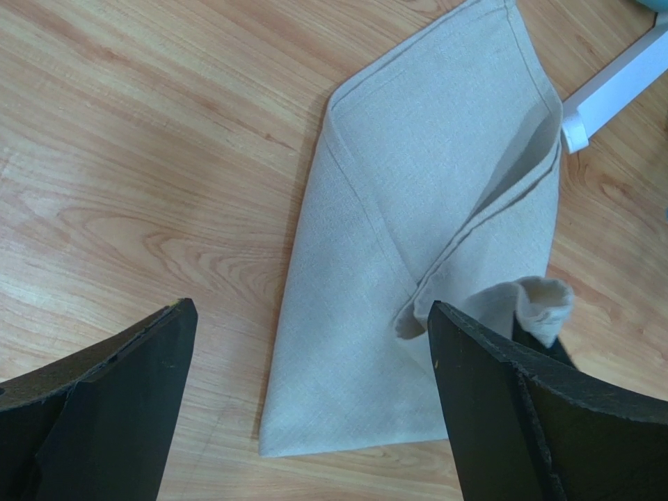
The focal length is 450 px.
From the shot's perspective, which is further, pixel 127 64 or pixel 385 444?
pixel 385 444

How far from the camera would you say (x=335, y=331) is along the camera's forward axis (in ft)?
0.978

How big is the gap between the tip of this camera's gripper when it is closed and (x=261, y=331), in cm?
14.4

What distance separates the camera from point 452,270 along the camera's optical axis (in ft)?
1.119

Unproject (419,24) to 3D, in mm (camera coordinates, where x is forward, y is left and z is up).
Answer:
(303, -56, 151)

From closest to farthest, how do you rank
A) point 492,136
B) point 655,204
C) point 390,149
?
1. point 390,149
2. point 492,136
3. point 655,204

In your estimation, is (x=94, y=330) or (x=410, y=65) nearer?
(x=94, y=330)

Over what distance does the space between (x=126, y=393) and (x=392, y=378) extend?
0.252 metres

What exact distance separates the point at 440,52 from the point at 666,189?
29.7 cm

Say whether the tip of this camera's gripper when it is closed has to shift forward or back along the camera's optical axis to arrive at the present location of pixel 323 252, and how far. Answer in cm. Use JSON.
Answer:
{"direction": "forward", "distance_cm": 12.7}

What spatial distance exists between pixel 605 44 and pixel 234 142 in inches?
12.90

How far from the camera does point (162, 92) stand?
0.784ft

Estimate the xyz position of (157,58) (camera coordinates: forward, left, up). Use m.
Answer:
(0.236, 0.094, 0.102)

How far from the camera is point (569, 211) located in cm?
39.4

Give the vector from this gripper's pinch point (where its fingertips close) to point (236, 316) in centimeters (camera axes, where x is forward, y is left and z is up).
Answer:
(12.6, 5.2, -2.0)

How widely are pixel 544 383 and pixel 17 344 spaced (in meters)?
0.248

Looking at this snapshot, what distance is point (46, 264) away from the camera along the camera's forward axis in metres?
0.225

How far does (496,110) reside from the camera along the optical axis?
0.340 meters

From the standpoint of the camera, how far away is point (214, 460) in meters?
0.282

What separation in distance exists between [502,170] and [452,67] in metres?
0.088

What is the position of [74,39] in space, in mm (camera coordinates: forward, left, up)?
(218, 129, 105)

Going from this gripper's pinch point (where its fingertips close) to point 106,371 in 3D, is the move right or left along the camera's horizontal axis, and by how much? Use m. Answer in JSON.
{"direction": "left", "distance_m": 0.036}

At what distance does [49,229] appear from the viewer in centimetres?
22.4

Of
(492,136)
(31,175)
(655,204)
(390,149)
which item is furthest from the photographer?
(655,204)

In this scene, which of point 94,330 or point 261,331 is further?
point 261,331

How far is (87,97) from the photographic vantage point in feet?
0.733

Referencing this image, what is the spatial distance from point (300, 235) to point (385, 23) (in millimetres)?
148
